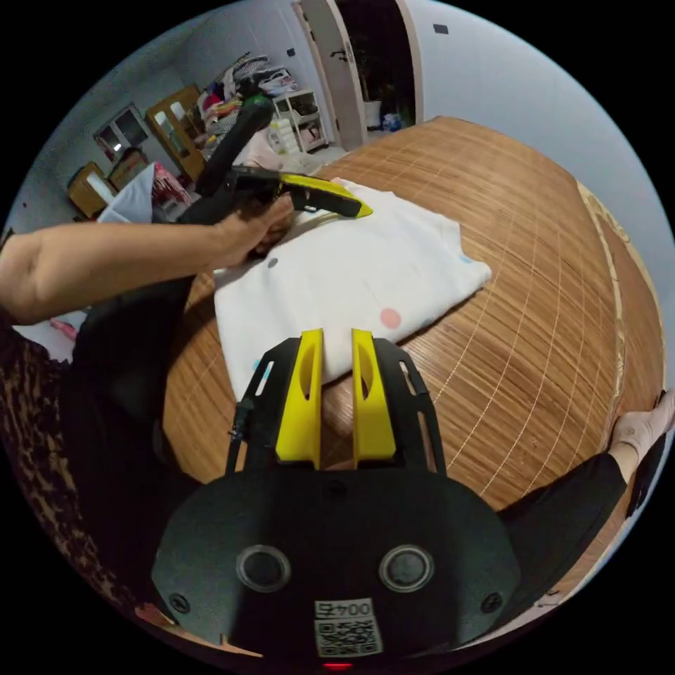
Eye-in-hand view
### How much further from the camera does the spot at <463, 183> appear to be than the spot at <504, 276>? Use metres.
0.086 m

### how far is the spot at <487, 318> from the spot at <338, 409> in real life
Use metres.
0.247 m

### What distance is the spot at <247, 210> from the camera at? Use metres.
0.215 m

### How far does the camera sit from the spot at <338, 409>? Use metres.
0.239 m

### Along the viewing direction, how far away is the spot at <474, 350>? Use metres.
0.228 m

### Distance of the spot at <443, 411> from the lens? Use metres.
0.215 m

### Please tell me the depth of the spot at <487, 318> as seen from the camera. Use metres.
0.237 m

